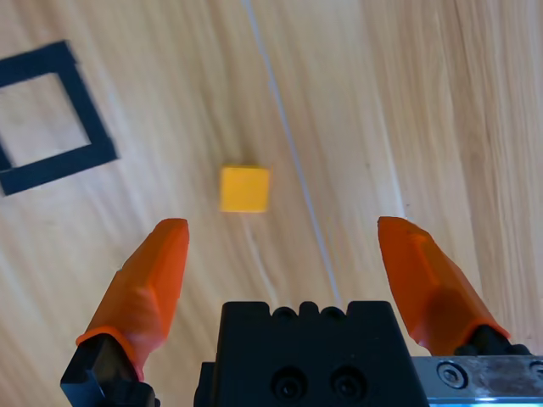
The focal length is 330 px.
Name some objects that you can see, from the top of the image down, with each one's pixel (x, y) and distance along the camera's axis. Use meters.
1. black square frame: [57, 58], 0.266 m
2. yellow cube: [243, 188], 0.281 m

